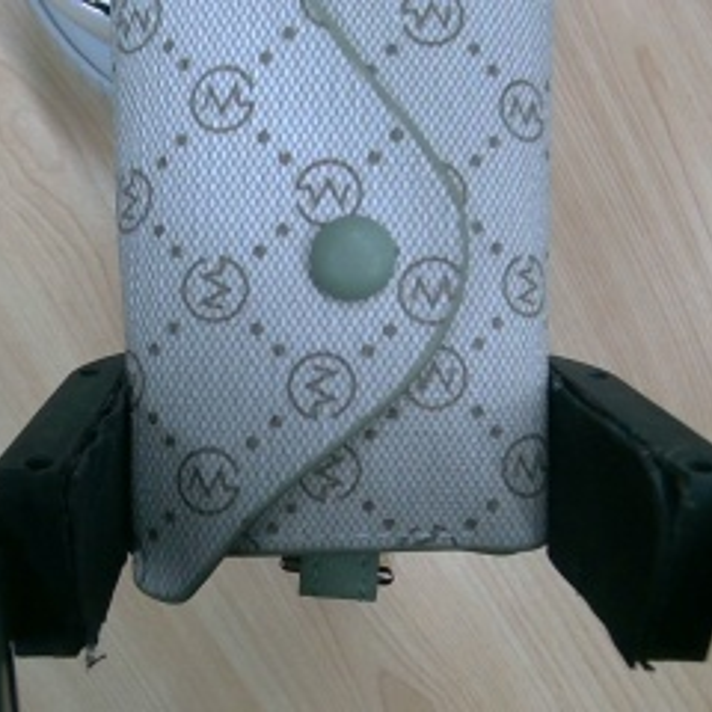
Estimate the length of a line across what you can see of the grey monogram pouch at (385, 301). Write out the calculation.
Real size ≈ 5.4 cm
Edge pixels: (126, 301), (544, 301)
Apparent size = 544 − 126 = 418 px
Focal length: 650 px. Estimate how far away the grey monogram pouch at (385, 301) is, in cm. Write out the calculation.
Distance from the camera = focal length × real size / apparent size = 650 × 5.4 / 418 = 8.4 cm
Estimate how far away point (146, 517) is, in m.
0.086
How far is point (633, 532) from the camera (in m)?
0.071
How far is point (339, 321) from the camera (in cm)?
8.0
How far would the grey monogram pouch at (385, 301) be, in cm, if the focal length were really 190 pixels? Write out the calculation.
Distance from the camera = focal length × real size / apparent size = 190 × 5.4 / 418 = 2.5 cm
